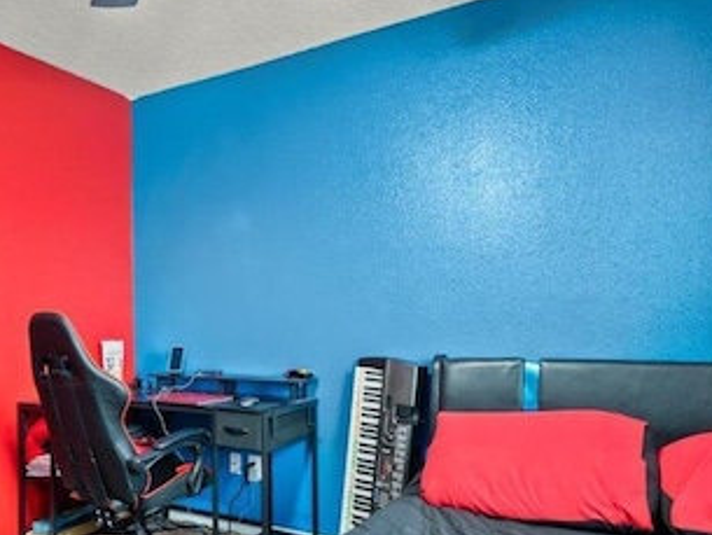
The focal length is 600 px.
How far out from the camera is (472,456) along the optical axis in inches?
85.6

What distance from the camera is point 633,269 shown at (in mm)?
2646

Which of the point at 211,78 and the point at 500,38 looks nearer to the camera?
the point at 500,38

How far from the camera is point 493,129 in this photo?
9.59 feet

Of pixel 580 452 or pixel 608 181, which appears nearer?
pixel 580 452

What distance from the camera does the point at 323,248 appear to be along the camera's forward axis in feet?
10.6

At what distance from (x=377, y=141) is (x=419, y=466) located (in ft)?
5.21

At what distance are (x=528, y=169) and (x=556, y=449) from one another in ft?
4.13

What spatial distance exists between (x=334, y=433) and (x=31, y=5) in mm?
2503

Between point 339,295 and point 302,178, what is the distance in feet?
2.19

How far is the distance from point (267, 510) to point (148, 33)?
2391 millimetres

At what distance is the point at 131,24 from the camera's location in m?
2.89

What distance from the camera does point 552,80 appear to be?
9.34ft

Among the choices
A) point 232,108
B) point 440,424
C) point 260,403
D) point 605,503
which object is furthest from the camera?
point 232,108

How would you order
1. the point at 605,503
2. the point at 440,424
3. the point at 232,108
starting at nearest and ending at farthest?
1. the point at 605,503
2. the point at 440,424
3. the point at 232,108

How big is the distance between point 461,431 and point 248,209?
1777 millimetres

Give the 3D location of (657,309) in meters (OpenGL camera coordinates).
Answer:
(1.15, -0.19, -2.60)

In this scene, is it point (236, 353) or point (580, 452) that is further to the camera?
point (236, 353)

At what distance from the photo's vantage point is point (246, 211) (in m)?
3.43

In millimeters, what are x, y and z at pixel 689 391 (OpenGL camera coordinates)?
(1181, -469, -2393)

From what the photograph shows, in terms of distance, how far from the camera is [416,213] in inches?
119

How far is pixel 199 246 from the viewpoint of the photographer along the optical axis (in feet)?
11.6

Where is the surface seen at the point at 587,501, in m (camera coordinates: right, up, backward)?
(0.71, -0.75, -1.99)
